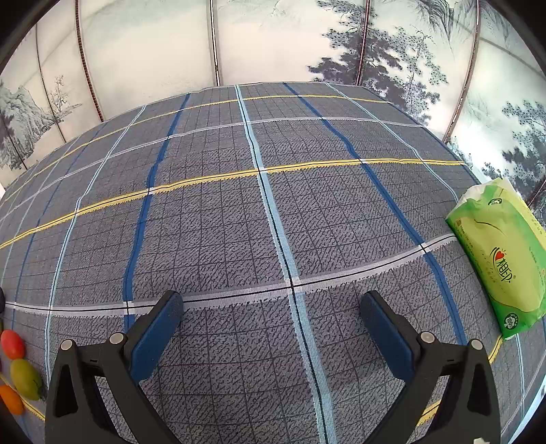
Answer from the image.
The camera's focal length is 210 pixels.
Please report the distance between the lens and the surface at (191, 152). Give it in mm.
202 mm
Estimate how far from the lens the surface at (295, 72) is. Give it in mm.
554 mm
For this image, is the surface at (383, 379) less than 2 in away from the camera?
No
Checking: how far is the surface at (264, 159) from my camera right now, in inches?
7.5 in
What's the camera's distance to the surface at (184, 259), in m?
0.127 m
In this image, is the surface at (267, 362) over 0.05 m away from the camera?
Yes
